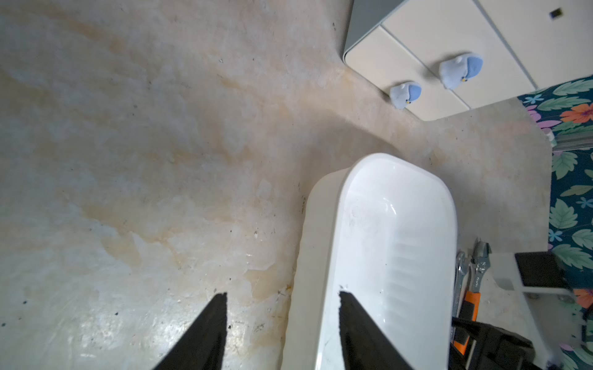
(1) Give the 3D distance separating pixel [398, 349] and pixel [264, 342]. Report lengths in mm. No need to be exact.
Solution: Best guess: 160 mm.
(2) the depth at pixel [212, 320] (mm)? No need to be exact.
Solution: Depth: 71 mm.
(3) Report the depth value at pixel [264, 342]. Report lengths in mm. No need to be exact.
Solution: Close to 187 mm.
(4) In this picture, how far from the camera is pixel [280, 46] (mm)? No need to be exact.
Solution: Roughly 203 mm.
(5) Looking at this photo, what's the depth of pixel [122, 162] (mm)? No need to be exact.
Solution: Around 145 mm.
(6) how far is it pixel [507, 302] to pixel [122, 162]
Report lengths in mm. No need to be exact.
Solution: I'd say 681 mm.
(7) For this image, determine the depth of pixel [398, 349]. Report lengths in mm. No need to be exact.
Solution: I'd estimate 63 mm.
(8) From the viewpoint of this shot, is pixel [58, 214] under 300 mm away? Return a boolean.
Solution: true
